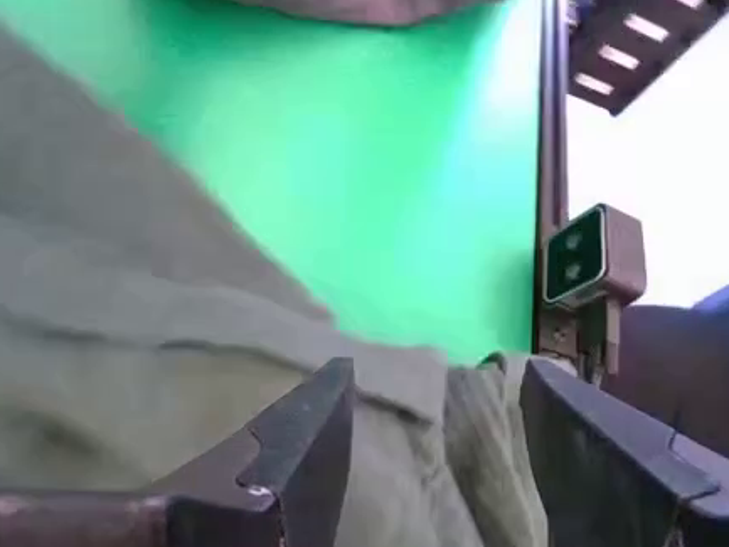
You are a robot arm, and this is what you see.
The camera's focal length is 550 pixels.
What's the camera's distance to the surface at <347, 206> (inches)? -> 11.2 inches
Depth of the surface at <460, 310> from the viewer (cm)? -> 27.8 centimeters
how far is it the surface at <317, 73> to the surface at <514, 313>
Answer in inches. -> 7.0 inches
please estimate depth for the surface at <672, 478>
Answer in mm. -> 59 millimeters
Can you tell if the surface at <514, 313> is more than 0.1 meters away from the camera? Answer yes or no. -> yes
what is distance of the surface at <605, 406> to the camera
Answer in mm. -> 80 millimeters
